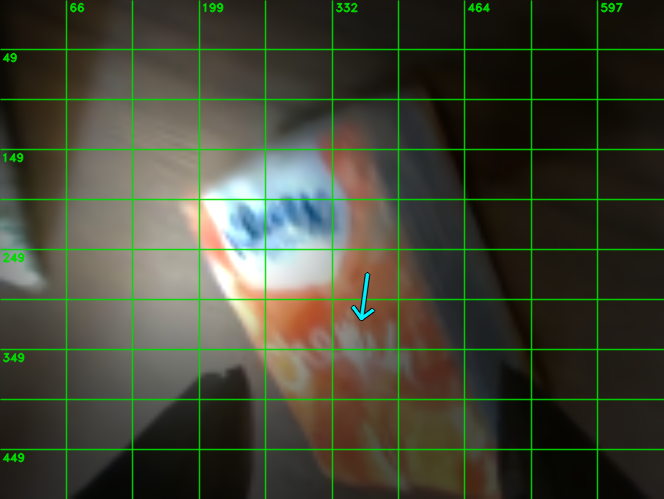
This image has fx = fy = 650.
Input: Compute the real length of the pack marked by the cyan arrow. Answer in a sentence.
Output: The length of the pack marked by the cyan arrow is about 8 centimetres.
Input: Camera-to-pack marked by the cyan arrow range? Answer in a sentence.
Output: Relative to the camera, the pack marked by the cyan arrow sits at a depth of 12 centimetres.
